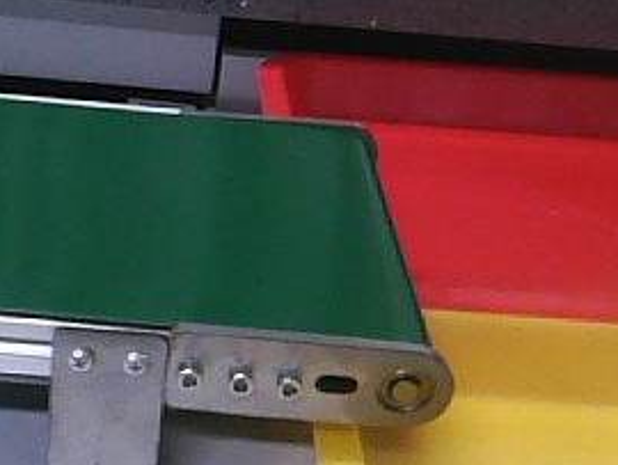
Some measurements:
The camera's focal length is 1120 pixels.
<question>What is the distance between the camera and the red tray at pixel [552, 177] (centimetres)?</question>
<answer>60.2 centimetres</answer>
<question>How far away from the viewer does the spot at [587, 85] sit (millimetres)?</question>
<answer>639 millimetres</answer>
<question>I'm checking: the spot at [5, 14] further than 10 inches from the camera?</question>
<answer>yep</answer>
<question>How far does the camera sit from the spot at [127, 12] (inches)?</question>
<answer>23.8 inches</answer>
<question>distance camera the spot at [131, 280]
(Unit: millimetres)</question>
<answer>335 millimetres</answer>
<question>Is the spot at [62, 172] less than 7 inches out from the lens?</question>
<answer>nope</answer>
